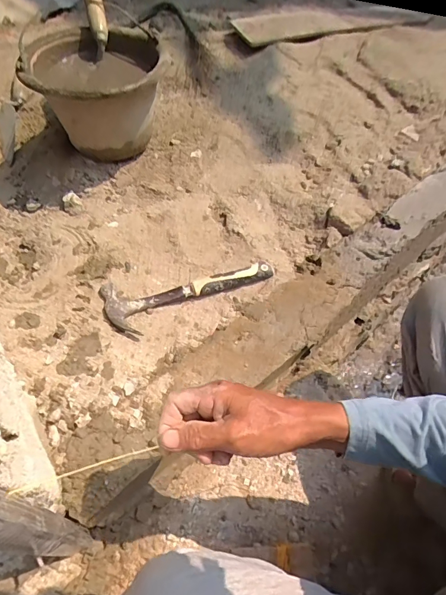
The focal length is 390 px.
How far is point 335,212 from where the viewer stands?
0.784 metres

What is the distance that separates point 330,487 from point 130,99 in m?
0.740

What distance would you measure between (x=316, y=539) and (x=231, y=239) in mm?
519

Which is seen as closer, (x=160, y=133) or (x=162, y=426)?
(x=162, y=426)

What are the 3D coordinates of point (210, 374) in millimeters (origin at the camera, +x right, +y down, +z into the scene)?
(-19, 119, 595)

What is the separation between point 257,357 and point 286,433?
0.921 ft

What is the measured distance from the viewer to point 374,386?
1.313 m

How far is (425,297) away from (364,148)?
556 mm

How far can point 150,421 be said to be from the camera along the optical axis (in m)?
0.539

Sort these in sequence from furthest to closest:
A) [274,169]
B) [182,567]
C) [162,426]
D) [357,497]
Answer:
[274,169] > [357,497] > [162,426] > [182,567]

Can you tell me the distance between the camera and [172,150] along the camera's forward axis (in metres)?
0.863

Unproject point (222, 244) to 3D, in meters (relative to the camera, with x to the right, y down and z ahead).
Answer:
(-0.001, -0.098, 0.731)

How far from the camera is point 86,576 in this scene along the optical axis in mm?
513

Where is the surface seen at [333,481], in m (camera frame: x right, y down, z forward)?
(0.182, 0.302, 0.633)

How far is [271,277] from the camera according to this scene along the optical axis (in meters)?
0.698

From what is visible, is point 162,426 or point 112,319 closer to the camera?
point 162,426

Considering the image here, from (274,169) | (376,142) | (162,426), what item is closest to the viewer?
(162,426)

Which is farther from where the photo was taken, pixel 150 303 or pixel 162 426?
pixel 150 303

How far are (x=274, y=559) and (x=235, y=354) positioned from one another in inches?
11.65

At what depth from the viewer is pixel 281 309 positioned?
668mm

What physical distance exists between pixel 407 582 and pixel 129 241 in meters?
0.711

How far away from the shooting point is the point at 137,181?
2.655ft

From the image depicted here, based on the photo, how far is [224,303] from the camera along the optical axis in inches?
26.45
